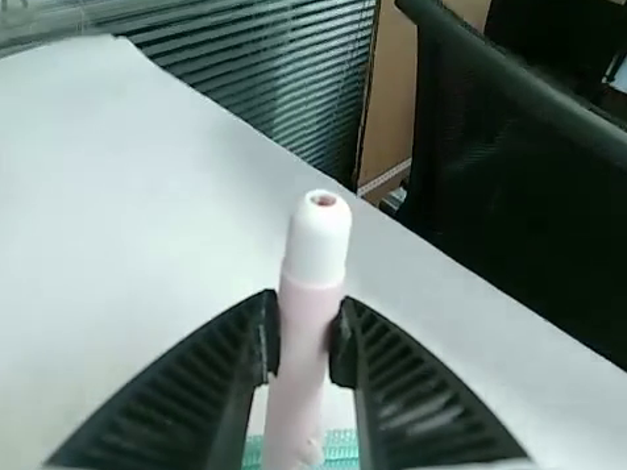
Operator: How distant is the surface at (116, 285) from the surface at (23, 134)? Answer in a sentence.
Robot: The direct distance between the surface at (23, 134) and the surface at (116, 285) works out to 19.6cm.
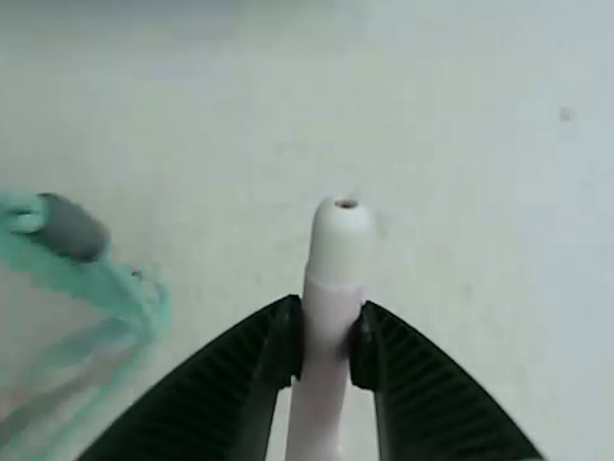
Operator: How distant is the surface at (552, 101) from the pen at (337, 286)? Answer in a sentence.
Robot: The direct distance between the pen at (337, 286) and the surface at (552, 101) works out to 28.1cm.
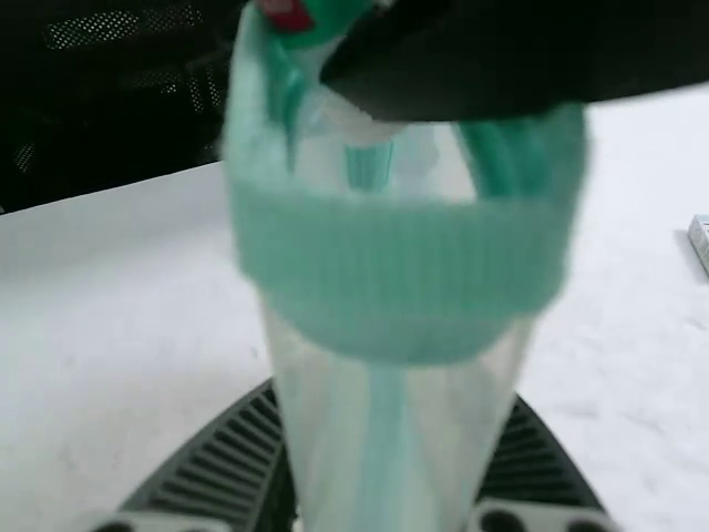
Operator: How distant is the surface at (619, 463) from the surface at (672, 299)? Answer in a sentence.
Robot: The direct distance between the surface at (672, 299) and the surface at (619, 463) works out to 11.7cm.
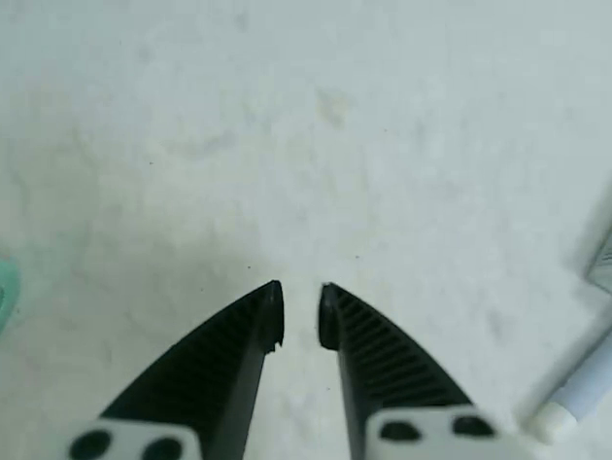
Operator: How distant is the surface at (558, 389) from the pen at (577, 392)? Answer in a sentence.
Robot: The direct distance between the pen at (577, 392) and the surface at (558, 389) works out to 0.8cm.
